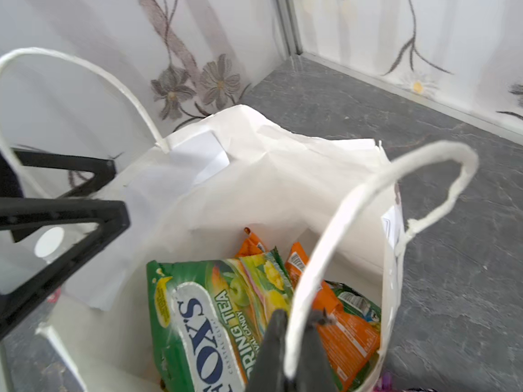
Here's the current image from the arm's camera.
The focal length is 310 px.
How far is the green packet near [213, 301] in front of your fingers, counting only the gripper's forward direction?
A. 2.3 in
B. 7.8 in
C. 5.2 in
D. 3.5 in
D
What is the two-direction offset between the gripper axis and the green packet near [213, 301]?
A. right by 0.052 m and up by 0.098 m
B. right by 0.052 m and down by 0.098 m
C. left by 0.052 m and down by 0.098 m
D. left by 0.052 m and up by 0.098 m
C
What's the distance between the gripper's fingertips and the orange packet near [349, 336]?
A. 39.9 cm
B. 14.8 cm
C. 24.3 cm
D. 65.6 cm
C
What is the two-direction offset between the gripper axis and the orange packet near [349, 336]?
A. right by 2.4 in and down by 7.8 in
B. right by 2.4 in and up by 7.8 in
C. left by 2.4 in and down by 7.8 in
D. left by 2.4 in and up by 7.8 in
A
